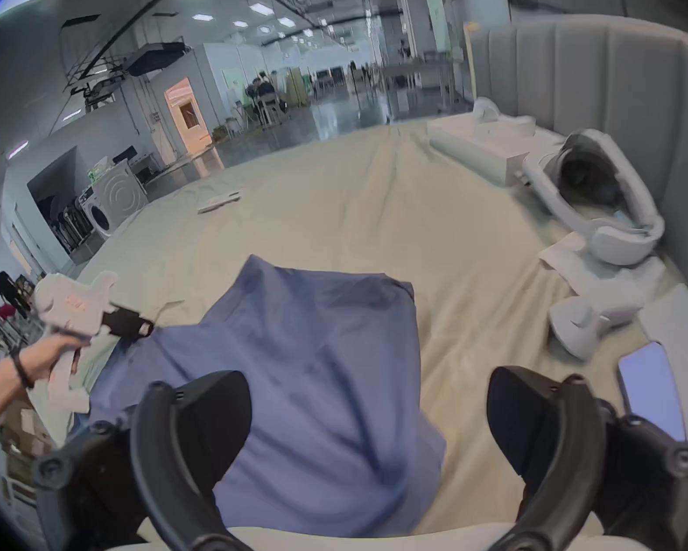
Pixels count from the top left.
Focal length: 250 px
In this picture, how far from the camera is the point at (322, 378)? The point at (322, 378) sits about 22.1 centimeters away.
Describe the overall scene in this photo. A piece of blue fabric lies on a wide surface covered in pale cloth, with black gripper parts in the foreground and a hand holding a white device at the left. White equipment and a phone-like object rest on the right beside a grey padded panel. Behind is a large indoor space with a shiny floor, ceiling lights, a front-loading washing machine and some people in the distance.
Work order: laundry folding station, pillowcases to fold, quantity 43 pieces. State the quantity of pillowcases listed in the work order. The work order lists 43 pieces.
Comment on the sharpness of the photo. The photo is somewhat soft, and the far background lacks fine detail.
